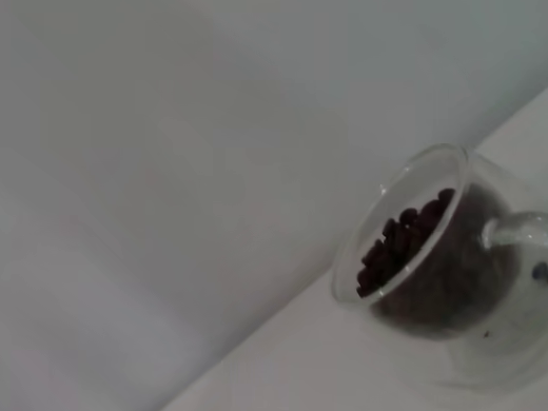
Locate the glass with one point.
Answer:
[470,273]

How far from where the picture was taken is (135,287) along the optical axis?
612 millimetres

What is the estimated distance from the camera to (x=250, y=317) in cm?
61.7

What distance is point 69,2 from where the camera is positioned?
0.453 m

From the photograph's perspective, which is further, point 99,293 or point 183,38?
point 99,293

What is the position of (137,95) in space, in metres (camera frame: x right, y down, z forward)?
(-0.105, -0.085, 0.493)

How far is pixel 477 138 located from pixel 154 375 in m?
0.415

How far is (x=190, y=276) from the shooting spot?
59.7 cm

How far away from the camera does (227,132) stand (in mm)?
502

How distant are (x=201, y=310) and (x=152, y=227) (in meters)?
0.105

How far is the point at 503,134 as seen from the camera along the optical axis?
439 millimetres

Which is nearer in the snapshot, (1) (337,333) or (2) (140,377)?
(1) (337,333)

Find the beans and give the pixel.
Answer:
(406, 241)

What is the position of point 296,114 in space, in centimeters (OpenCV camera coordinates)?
(1.7, -7.0, 48.5)

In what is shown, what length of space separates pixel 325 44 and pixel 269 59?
4.2 cm

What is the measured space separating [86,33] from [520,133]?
1.019ft

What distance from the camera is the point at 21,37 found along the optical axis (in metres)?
0.475

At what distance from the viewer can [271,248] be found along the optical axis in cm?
56.5
